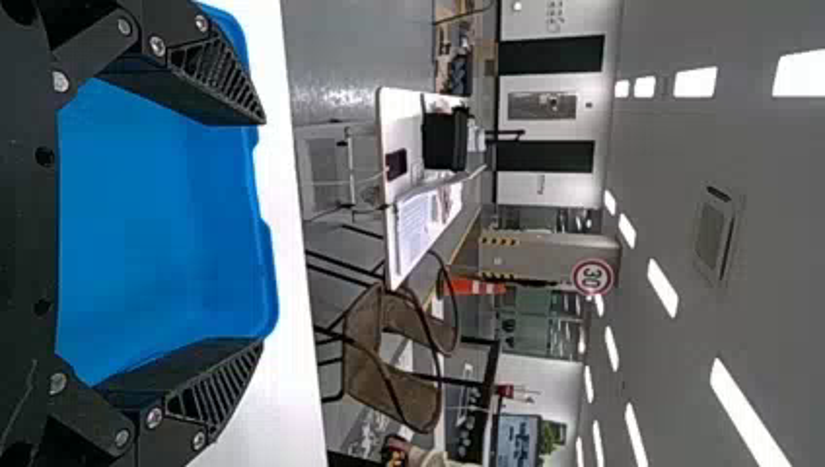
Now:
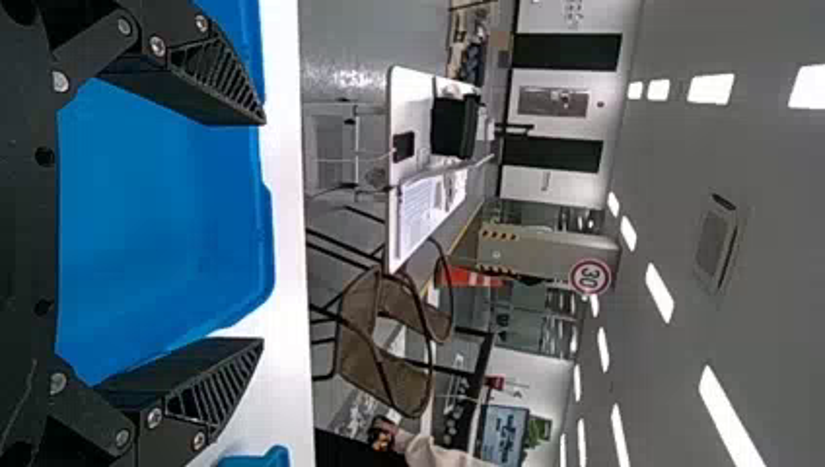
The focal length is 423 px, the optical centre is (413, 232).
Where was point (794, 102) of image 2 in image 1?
[777, 91]
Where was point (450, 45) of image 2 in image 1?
[436, 58]
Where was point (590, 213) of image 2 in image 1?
[588, 212]
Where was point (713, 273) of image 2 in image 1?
[713, 265]
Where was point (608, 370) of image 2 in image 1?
[618, 370]
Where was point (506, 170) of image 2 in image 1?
[501, 176]
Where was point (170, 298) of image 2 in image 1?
[177, 336]
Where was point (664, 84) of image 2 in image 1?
[649, 81]
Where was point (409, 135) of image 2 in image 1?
[401, 152]
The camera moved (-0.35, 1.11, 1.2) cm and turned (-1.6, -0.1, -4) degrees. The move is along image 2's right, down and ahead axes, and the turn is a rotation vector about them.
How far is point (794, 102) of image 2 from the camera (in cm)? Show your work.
Same point in image 1: (777, 91)
Lens distortion: small
Without the rotation = (777, 91) rotated by (1.6, 0.1, 4) degrees = (791, 104)
Shift in x = 791 - 794 = -3 px, too small to triangulate
Depth ~ 281.0 cm
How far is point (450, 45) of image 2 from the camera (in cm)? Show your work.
Same point in image 1: (436, 58)
Lens distortion: small
Without the rotation = (436, 58) rotated by (1.6, 0.1, 4) degrees = (450, 46)
Shift in y = 46 - 45 = 1 px, too small to triangulate
Depth ~ 443.6 cm
